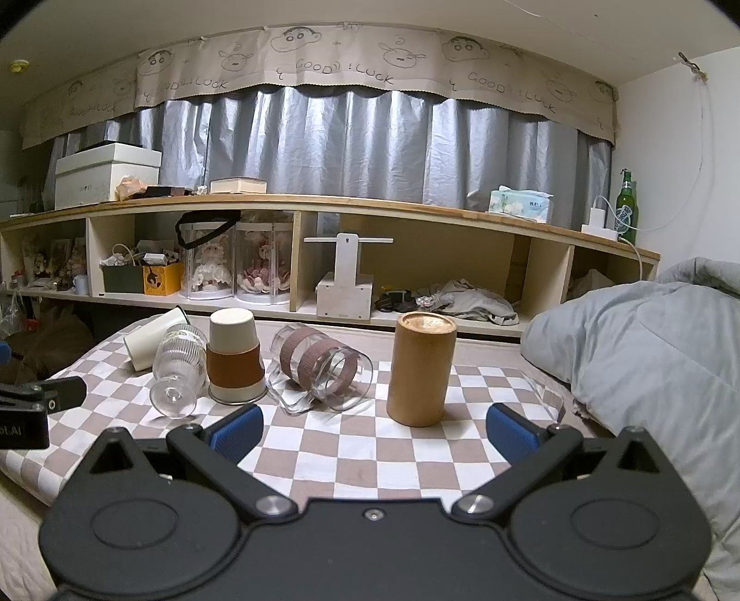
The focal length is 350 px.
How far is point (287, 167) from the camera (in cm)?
100.3
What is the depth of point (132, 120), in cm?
92.5
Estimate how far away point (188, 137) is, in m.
0.97
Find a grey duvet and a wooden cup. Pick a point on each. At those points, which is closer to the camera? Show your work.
Grey duvet: at (648, 352), depth ≈ 43.3 cm
Wooden cup: at (421, 366), depth ≈ 36.8 cm
Compare the depths: 36.8 < 43.3
Answer: wooden cup
